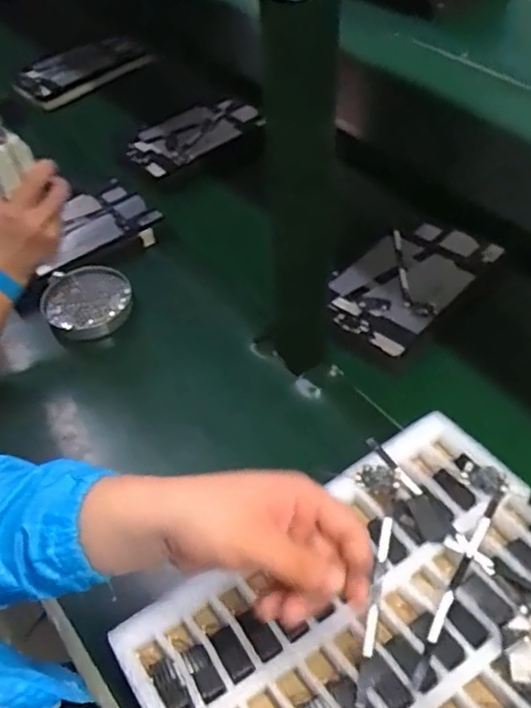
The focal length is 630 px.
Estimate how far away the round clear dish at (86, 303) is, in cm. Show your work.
Endpoints: (40, 303), (133, 303)
True span ≈ 11.9 cm
Span in the image = 133 - 40 = 93 px
Depth = focal length * true span / span in the image = 630 * 11.9 / 93 = 80.6 cm
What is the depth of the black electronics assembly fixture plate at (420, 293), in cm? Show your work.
Endpoints: (352, 334), (457, 229)
True span ≈ 18.5 cm
Span in the image = sqrt((457 - 352)^2 + (334 - 229)^2) = 148 px
Depth = focal length * true span / span in the image = 630 * 18.5 / 148 = 78.8 cm
